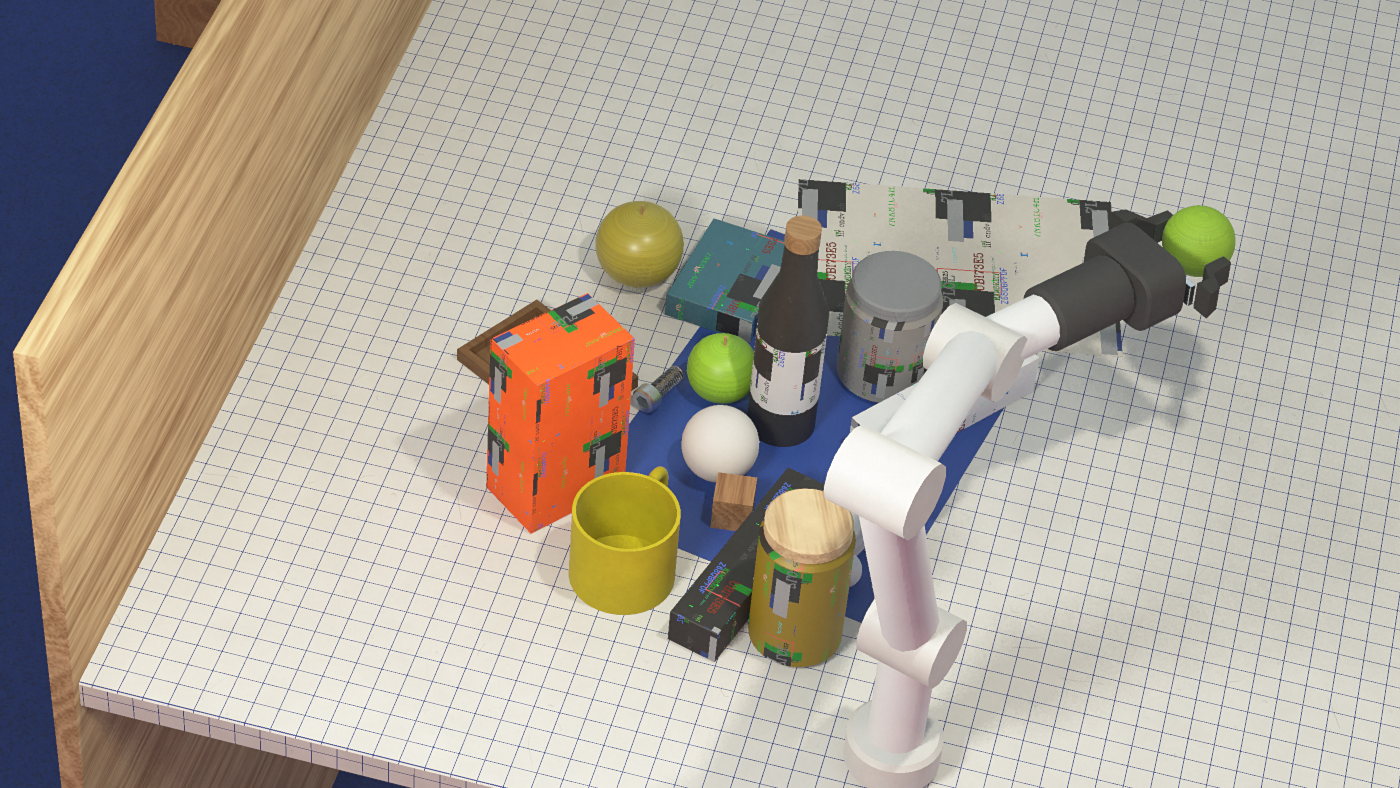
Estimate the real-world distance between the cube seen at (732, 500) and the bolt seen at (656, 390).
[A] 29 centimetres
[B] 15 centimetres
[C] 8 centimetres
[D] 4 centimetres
[B] 15 centimetres
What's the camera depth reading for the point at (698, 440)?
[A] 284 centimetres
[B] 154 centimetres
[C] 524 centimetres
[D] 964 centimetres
[A] 284 centimetres
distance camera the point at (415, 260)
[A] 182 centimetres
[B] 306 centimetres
[B] 306 centimetres
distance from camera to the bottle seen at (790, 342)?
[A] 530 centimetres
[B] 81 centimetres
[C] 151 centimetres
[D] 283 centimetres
[D] 283 centimetres
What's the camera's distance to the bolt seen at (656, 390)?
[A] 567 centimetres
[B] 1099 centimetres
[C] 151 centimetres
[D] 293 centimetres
[D] 293 centimetres
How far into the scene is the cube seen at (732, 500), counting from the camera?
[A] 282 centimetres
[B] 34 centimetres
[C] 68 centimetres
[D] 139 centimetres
[A] 282 centimetres
